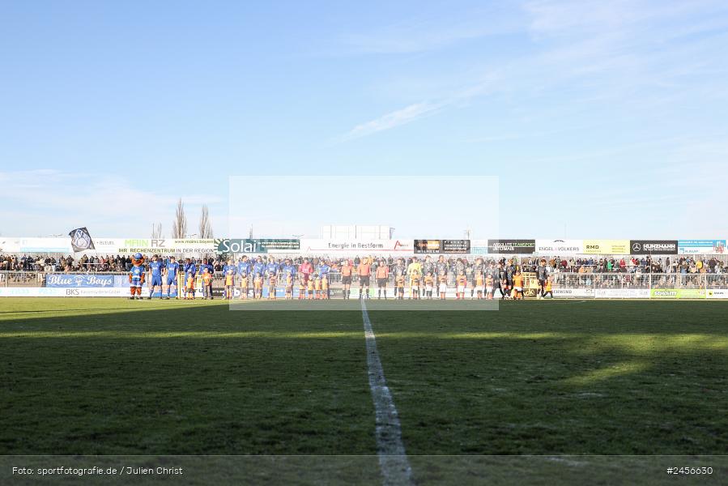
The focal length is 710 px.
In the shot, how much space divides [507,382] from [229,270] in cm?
2970

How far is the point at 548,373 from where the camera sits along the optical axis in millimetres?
7930

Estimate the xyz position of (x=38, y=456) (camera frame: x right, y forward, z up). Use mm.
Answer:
(-1960, 4250, -1285)

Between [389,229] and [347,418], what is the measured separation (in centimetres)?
5153

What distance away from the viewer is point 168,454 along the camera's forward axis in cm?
431

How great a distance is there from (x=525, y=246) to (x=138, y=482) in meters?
51.2

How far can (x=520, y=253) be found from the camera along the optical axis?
174ft

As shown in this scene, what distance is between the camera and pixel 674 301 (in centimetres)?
3272

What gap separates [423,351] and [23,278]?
32.3m

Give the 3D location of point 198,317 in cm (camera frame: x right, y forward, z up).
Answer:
(-433, 1848, -194)

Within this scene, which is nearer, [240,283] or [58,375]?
[58,375]

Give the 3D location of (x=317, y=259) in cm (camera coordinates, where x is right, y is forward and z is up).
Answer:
(-258, 3884, -91)

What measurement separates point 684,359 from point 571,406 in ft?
14.0

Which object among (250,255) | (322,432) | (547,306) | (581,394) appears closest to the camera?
(322,432)

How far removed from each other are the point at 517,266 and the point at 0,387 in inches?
1224

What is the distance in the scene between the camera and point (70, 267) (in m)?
40.8

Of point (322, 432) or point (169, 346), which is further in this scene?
point (169, 346)

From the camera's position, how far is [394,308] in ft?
81.4

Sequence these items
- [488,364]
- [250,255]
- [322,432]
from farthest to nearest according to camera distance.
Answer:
1. [250,255]
2. [488,364]
3. [322,432]

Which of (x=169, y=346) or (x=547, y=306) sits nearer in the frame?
(x=169, y=346)

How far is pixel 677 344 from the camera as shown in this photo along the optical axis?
11398mm

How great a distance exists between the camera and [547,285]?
36219 mm

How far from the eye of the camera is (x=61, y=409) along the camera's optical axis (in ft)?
18.7
